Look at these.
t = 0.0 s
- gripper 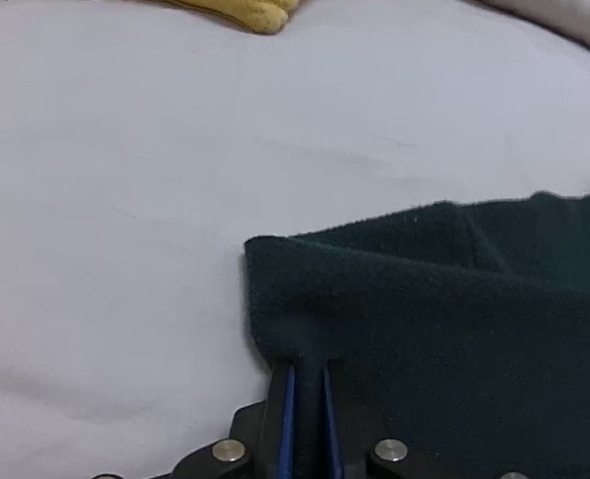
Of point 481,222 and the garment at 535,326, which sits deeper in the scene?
point 481,222

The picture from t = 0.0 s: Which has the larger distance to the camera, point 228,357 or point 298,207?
point 298,207

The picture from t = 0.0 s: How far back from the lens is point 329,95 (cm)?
23.3

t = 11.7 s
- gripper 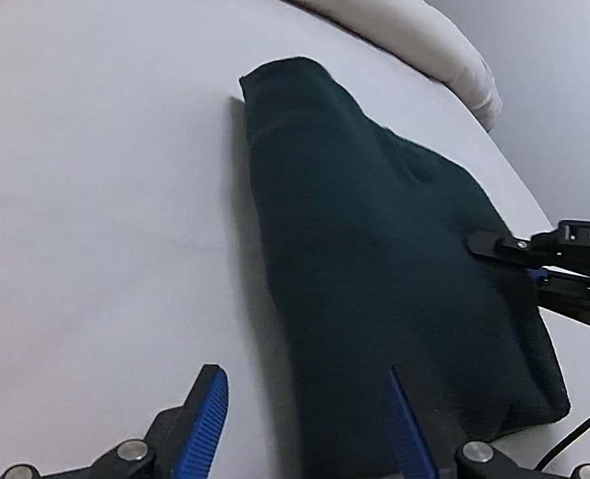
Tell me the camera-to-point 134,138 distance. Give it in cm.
25.6

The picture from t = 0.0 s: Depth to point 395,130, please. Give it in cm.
21.7

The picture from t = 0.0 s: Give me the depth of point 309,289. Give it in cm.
12.8

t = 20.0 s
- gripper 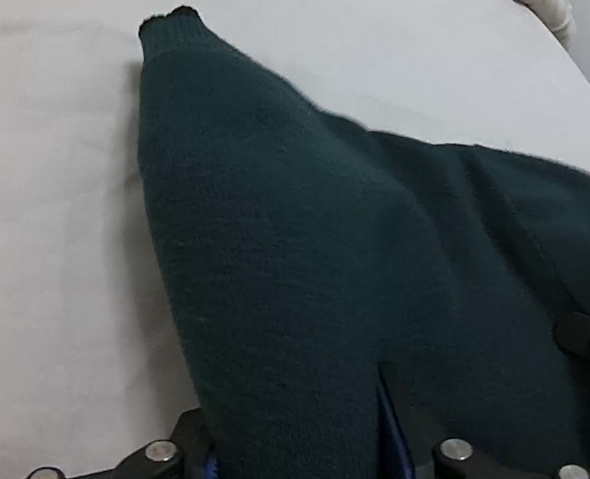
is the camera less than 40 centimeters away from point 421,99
Yes

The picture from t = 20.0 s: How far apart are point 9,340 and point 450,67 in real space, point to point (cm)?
39.9

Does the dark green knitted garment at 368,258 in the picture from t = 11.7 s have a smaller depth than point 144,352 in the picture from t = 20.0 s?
No

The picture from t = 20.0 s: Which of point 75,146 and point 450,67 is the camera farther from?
point 450,67

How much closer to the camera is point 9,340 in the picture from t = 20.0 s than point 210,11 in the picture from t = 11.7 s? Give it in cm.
35.7

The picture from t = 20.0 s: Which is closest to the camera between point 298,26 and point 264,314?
point 264,314

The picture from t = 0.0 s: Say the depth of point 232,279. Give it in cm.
14.2

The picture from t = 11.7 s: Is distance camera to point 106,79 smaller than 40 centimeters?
Yes

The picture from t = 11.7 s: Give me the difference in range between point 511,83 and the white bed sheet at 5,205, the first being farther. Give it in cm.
128.2

